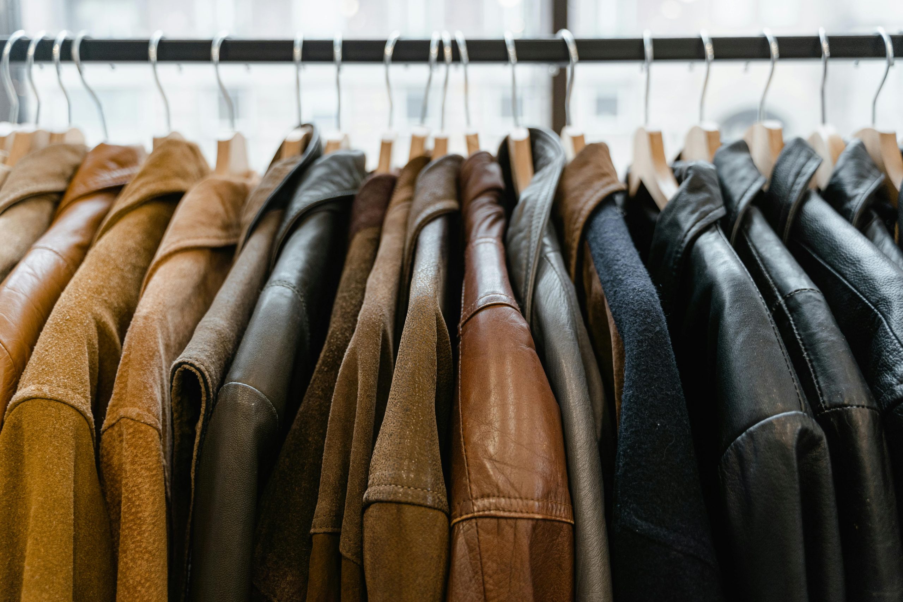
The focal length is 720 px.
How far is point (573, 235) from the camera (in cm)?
54.1
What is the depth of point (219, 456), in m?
0.433
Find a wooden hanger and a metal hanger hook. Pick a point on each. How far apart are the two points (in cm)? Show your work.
Wooden hanger: at (651, 151), depth ≈ 62.8 cm
Metal hanger hook: at (84, 81), depth ≈ 68.1 cm
Gap in the image plane ≈ 53.0 cm
Depth gap = 68.1 - 62.8 = 5.3 cm
Total distance = √(gap in the image plane² + depth gap²) = √(53.0² + 5.3²) = 53.3 cm
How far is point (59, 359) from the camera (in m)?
0.436
